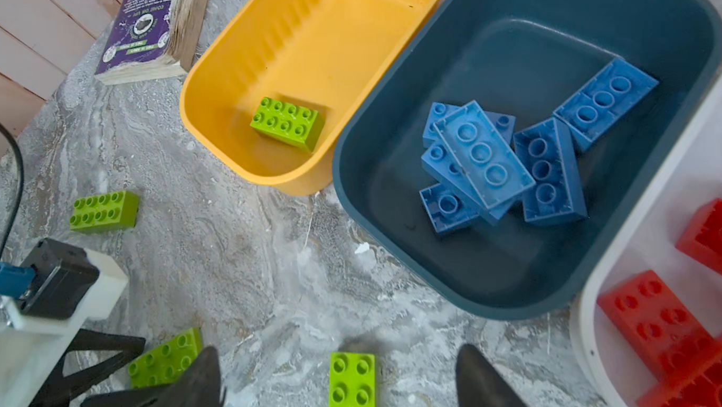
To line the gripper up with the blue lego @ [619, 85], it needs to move 8.3 in to the right.
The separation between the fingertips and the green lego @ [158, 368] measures 10.2 in.
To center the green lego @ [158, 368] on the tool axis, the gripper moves 5.5 in to the left and 7.0 in down.
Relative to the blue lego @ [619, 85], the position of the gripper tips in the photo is lower.
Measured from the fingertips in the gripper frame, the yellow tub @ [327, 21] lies 0.2 in to the left, 1.6 in up and 13.7 in forward.
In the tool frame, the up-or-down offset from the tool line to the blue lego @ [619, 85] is 0.7 in up.
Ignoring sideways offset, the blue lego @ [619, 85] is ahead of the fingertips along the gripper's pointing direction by 7.5 in.
